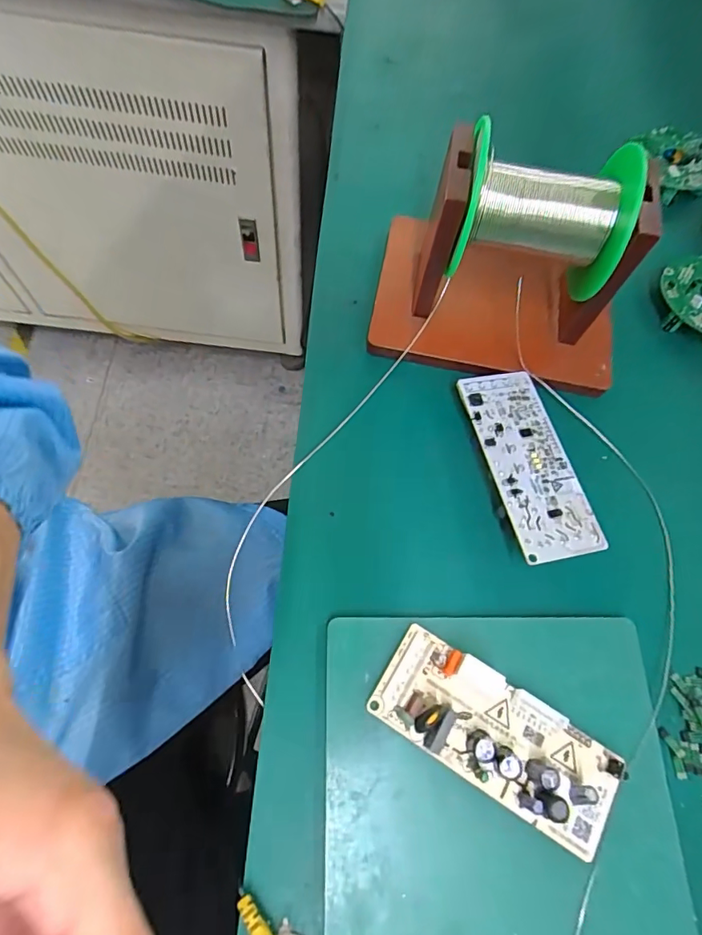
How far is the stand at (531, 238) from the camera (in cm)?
26.2
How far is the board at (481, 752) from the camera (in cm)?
21.1
